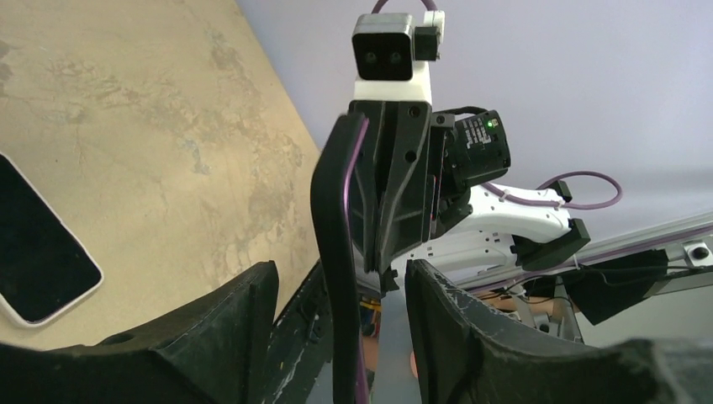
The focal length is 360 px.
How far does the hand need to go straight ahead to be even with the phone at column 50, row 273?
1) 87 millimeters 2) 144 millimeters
1)
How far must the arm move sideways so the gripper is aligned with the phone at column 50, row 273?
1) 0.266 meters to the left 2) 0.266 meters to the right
1)
